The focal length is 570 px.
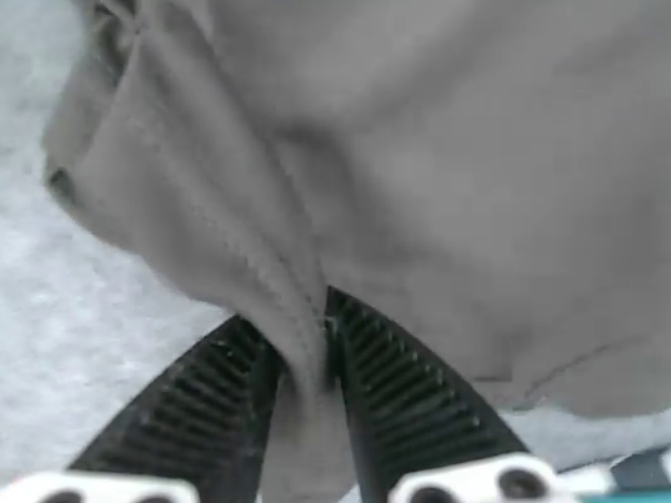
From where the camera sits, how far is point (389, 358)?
0.108m

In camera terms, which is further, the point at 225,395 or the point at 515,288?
the point at 515,288

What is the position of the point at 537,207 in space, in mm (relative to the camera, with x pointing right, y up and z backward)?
(55, 12, -152)

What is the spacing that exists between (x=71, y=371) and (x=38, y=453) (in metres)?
0.041

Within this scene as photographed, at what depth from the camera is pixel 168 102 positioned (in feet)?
0.451

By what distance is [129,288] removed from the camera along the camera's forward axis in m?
0.174

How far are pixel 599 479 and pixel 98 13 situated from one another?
0.214 m

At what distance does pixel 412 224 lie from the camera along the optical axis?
0.505 feet

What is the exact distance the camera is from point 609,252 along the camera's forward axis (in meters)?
0.161

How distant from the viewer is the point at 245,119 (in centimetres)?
14.2

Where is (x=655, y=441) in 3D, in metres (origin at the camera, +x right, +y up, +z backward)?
(0.114, -0.068, -0.204)

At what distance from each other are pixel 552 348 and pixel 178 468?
12.7 centimetres

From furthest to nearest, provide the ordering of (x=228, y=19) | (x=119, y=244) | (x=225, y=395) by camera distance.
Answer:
1. (x=119, y=244)
2. (x=228, y=19)
3. (x=225, y=395)

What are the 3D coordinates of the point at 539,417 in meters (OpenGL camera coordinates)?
(0.070, -0.057, -0.198)

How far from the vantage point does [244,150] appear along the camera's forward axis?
0.143 metres

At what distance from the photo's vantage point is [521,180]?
0.149 m

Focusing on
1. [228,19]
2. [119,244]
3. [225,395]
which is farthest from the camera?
[119,244]

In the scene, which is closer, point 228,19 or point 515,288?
point 228,19

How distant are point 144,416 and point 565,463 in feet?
0.563

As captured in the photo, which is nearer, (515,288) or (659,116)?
(659,116)

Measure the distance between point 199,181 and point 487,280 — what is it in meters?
0.085

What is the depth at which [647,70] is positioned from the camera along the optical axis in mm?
136

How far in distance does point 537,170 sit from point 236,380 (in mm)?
95
